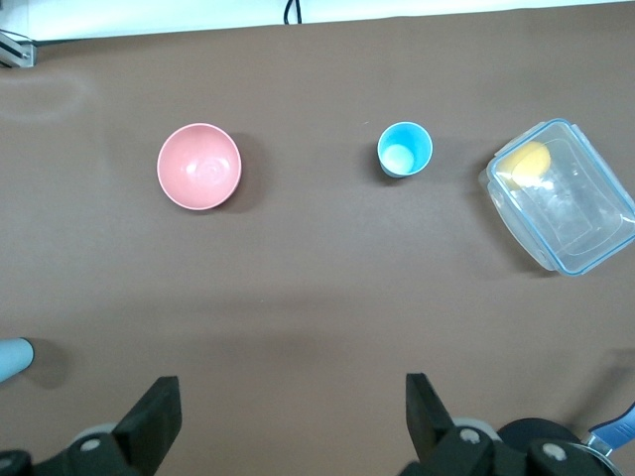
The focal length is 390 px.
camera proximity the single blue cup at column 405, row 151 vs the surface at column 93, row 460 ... surface at column 93, row 460
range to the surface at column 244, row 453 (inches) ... 25
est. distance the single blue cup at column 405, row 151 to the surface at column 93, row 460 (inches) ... 23
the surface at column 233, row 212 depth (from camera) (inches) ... 25
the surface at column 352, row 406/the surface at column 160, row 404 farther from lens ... surface at column 352, row 406
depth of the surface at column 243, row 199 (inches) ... 25
